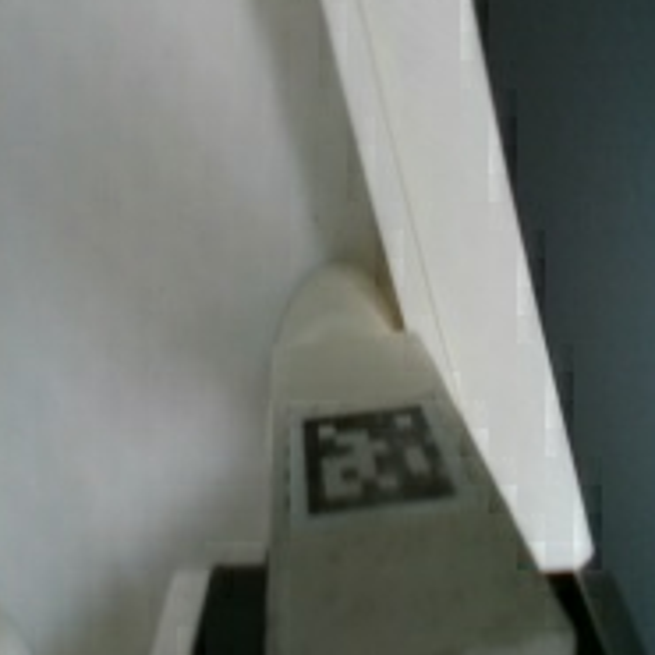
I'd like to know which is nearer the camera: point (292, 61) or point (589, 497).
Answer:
point (292, 61)
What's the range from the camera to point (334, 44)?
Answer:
11.1 cm
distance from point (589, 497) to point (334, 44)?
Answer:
10.9 cm
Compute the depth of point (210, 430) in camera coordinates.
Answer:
15.2 cm
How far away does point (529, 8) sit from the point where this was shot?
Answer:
13.9 cm
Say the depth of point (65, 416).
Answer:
15.1 cm
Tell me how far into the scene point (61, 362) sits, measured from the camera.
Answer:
14.8 cm
